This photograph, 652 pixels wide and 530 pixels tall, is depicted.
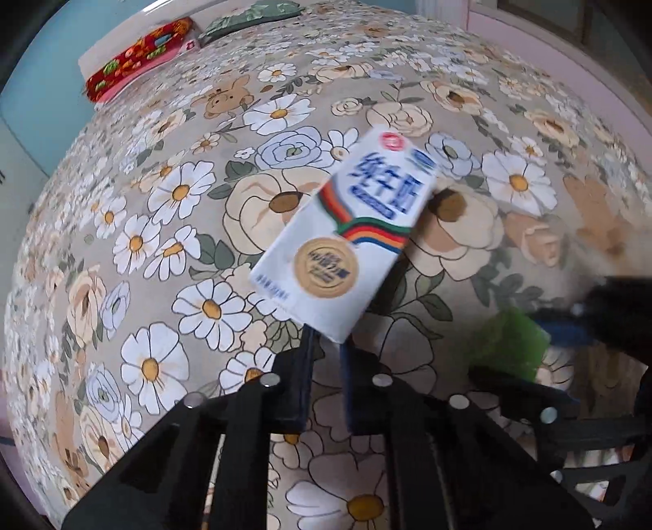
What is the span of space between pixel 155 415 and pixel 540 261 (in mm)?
286

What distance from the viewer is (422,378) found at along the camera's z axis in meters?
0.118

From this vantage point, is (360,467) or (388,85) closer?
(360,467)

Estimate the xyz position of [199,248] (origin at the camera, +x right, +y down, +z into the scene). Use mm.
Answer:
(-94, -16, 164)

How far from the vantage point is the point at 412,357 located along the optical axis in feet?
0.406

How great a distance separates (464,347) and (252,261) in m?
0.139

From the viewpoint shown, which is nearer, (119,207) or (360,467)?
(360,467)

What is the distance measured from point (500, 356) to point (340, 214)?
10.0 cm

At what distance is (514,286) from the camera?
12.9 cm

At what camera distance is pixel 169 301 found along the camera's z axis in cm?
14.8

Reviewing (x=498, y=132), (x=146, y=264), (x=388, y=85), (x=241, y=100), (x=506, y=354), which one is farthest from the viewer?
(x=241, y=100)

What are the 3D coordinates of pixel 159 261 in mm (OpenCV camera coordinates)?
(-134, -8, 165)

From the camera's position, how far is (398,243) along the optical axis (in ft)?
0.364

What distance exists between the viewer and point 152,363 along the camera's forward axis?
13.0 centimetres

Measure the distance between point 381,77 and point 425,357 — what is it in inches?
13.08

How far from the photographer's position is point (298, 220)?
107mm

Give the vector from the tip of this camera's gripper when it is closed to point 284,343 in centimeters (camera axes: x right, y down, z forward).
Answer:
(-2.4, 0.5, 0.1)

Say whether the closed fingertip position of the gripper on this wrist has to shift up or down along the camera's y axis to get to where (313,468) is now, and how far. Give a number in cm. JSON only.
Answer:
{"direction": "down", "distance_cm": 7.0}

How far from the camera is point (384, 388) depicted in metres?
0.075

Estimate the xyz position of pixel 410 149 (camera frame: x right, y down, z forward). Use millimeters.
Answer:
(47, -70, 127)

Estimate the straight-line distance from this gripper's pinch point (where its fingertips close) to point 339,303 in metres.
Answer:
0.038

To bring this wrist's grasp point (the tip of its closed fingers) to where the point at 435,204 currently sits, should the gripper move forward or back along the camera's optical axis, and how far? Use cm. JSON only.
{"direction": "forward", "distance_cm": 2.8}

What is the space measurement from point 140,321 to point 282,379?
0.140m

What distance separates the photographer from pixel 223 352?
5.17 inches

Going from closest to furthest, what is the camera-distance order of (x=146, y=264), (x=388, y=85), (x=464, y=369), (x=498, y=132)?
(x=464, y=369) → (x=146, y=264) → (x=498, y=132) → (x=388, y=85)

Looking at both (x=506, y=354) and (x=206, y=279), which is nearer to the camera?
(x=506, y=354)

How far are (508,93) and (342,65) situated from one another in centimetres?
26.8
